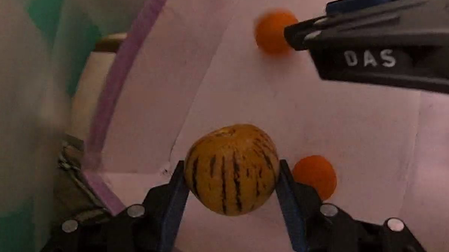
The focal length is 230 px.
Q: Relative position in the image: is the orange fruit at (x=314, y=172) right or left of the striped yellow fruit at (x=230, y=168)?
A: right
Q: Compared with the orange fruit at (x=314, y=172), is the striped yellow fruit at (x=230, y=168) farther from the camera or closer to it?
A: closer
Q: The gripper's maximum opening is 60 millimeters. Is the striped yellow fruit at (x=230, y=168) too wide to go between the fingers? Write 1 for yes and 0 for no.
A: 0
